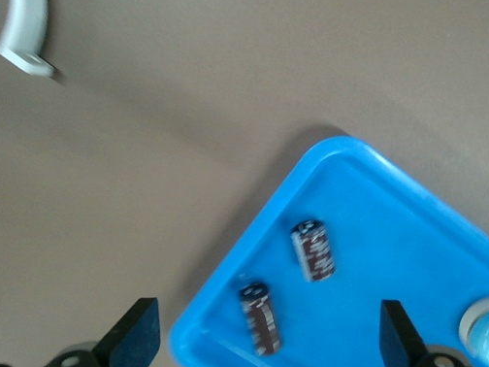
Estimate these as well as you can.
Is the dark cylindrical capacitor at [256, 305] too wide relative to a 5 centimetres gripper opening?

nope

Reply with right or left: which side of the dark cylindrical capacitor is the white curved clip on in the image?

left

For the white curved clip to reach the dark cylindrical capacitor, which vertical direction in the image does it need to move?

down

